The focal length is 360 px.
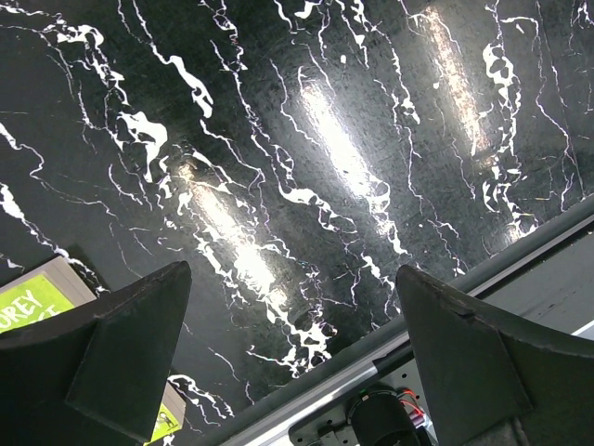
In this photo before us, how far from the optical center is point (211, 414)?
0.390 m

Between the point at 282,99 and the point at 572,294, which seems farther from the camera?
the point at 572,294

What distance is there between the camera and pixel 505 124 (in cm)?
35.0

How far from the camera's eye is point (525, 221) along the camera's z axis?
38.9cm

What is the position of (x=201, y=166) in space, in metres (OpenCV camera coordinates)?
(-0.083, -0.051, 0.310)

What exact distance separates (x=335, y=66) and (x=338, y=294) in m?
0.216

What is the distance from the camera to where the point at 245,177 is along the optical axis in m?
0.320

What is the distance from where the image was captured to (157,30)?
273 mm

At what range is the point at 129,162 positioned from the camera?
11.73 inches

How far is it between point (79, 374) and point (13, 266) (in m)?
0.307

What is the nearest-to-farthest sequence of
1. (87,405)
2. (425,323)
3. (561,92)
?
(87,405)
(425,323)
(561,92)

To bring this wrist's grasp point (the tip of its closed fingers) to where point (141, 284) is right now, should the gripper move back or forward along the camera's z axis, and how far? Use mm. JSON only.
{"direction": "back", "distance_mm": 38}

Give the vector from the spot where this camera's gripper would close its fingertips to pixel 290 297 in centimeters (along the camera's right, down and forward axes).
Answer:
(-0.5, 5.2, 21.5)

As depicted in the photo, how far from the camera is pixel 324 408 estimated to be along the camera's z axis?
1.356 feet

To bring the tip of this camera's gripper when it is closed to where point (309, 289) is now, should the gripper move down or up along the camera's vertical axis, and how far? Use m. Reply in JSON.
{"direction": "down", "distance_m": 0.044}

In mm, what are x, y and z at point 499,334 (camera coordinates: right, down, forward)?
(45, 24, 80)

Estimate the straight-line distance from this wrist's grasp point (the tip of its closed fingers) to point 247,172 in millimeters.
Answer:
187

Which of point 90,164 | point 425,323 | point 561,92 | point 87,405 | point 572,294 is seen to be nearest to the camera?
point 87,405

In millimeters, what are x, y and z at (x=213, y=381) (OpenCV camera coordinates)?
(-89, 162, 377)

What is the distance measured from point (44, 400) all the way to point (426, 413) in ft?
1.562

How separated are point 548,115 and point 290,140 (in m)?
0.261

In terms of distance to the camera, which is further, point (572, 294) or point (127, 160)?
point (572, 294)

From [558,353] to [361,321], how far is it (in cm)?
33.6

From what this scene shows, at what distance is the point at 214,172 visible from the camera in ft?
1.028

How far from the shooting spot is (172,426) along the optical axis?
13.78 inches

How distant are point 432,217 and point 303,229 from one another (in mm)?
134

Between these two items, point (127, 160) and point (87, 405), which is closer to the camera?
point (87, 405)
